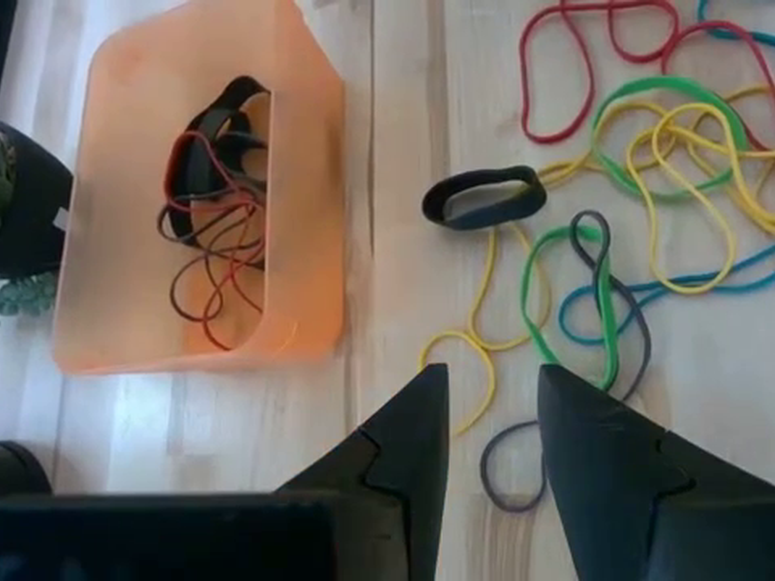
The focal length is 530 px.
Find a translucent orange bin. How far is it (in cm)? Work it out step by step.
Location: (168, 63)
Opposite edges: (75, 187), (343, 187)
Span in pixels = 343 - 75 = 268 px
Actual span ≈ 13.6 cm
Depth = focal length · actual span / span in pixels = 530 · 13.6 / 268 = 26.9 cm
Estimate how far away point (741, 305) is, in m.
0.20
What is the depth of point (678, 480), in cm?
6.1
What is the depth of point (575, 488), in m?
0.08
